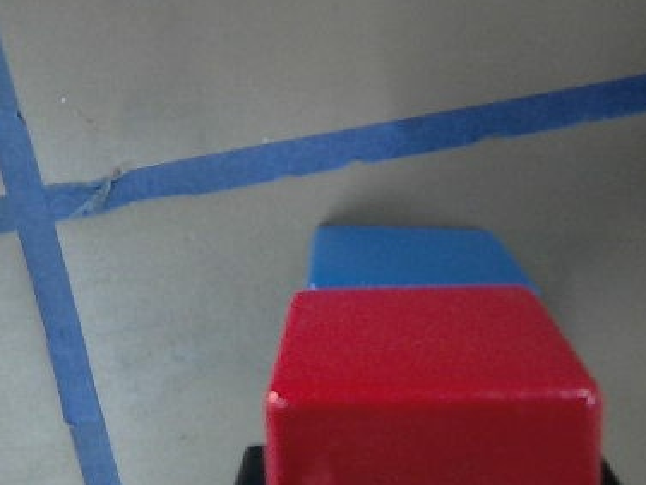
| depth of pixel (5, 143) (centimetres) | 21.0 |
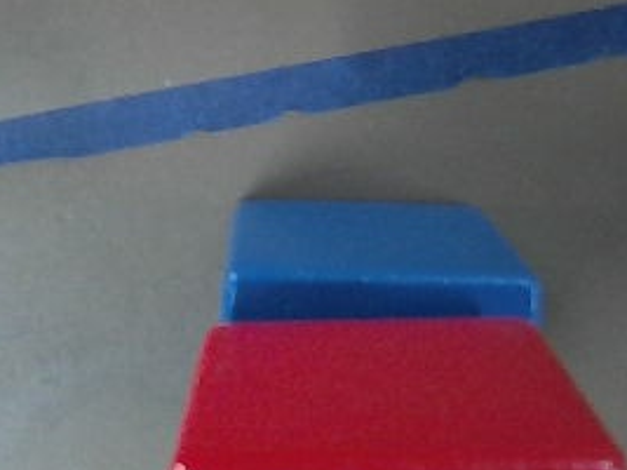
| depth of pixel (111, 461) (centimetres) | 22.7 |
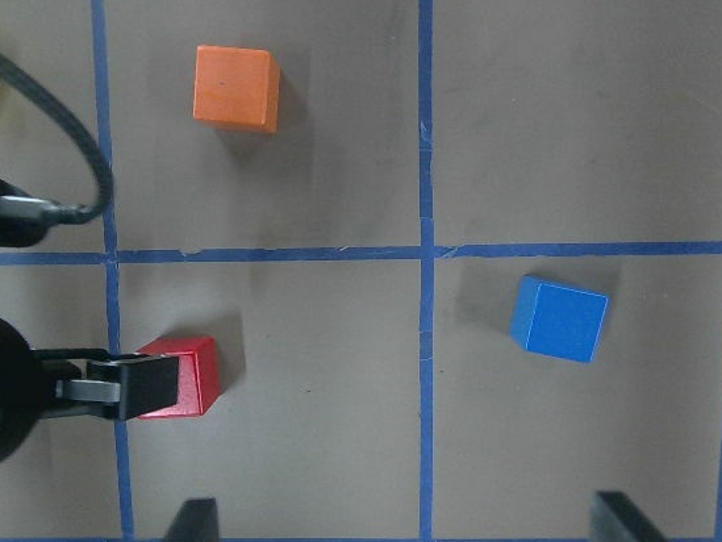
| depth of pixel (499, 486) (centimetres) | 48.8 |
